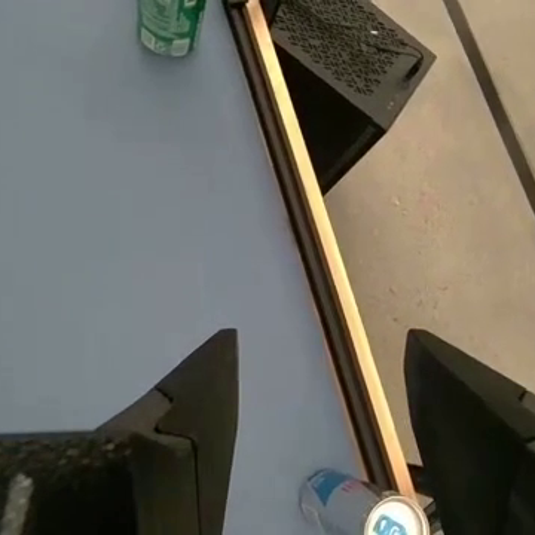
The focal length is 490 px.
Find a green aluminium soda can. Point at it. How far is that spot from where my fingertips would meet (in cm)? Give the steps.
Where the fingertips would meet: at (330, 353), depth ≈ 10.9 cm
Green aluminium soda can: at (180, 27), depth ≈ 47.2 cm
Forward = object depth - fingertip depth = 47.2 - 10.9 = 36.3 cm
Right of the fingertips ≈ -11.1 cm
Down from the fingertips ≈ -25.7 cm
Distance = √(forward² + right² + down²) = √(36.3² + (-11.1)² + (-25.7)²) = 45.8 cm
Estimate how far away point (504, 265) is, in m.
1.724
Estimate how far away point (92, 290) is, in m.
0.444
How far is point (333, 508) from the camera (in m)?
0.392
